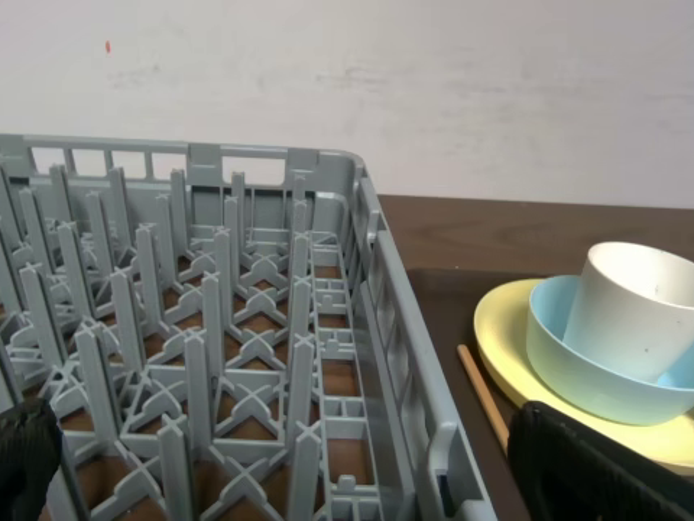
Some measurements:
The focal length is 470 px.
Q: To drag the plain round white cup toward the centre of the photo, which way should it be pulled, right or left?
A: left
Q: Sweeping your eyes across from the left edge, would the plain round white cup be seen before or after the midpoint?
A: after
